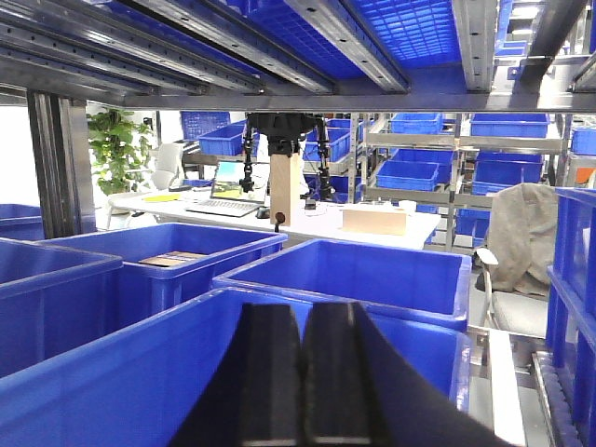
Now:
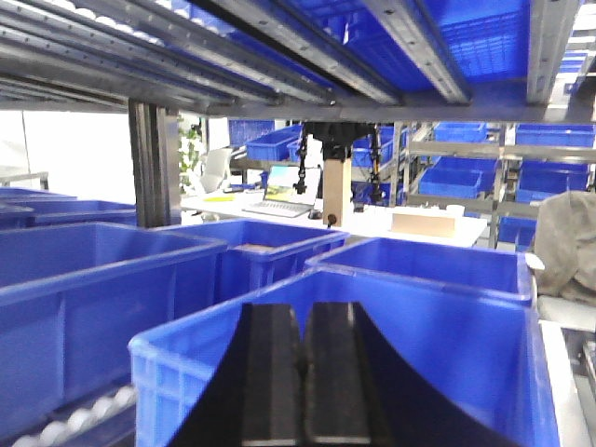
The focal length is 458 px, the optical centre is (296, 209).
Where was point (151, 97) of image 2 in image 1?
[47, 85]
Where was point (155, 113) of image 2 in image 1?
[57, 104]
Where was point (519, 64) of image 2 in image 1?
[456, 45]
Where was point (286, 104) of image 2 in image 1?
[211, 93]
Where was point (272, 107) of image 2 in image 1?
[195, 96]
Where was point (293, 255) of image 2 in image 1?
[212, 267]
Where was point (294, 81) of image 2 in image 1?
[208, 66]
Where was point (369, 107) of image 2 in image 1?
[301, 96]
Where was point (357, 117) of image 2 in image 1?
[289, 107]
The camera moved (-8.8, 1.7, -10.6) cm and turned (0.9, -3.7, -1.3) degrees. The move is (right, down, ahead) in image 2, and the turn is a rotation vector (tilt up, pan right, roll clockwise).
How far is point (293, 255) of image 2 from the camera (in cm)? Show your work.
Match in image 1: (212, 267)
Lens distortion: small
Corrected for the turn = (212, 267) rotated by (-0.9, 3.7, 1.3) degrees = (241, 272)
Shift in x = 241 - 293 = -52 px
Pixels from centre = 241 - 296 = -55 px
Depth = (focal length * move right - pixels from centre * move ahead) / shift = (458 * (-8.8) - (-55) * (-10.6)) / (-52) = (-4030.4 - 583) / (-52) = -4613.4 / (-52) = 88.7 cm
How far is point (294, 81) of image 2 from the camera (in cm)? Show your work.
Match in image 1: (208, 66)
Lens distortion: small
Corrected for the turn = (208, 66) rotated by (-0.9, 3.7, 1.3) degrees = (242, 74)
Shift in x = 242 - 294 = -52 px
Pixels from centre = 242 - 296 = -54 px
Depth = (focal length * move right - pixels from centre * move ahead) / shift = (458 * (-8.8) - (-54) * (-10.6)) / (-52) = (-4030.4 - 572.4) / (-52) = -4602.8 / (-52) = 88.5 cm
